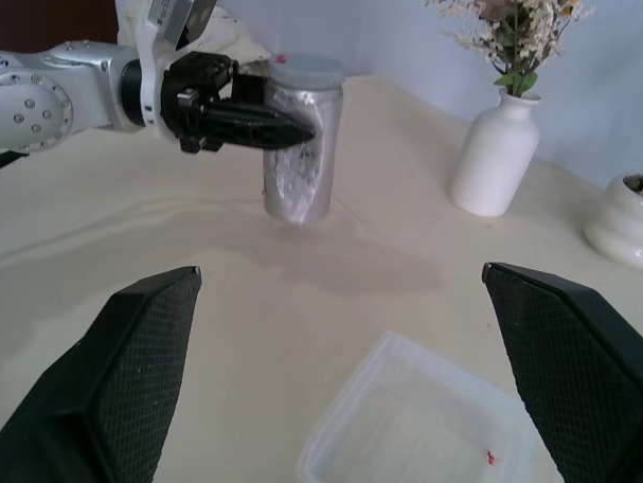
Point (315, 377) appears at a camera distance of 29.9 centimeters.
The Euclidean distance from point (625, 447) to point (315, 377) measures 25.3 centimeters.
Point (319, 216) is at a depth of 35.6 centimeters.
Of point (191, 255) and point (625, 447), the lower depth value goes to point (625, 447).
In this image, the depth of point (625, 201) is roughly 45.1 centimeters.
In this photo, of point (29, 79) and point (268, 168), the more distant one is point (268, 168).
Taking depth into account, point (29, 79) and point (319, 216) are 22.1 centimeters apart.
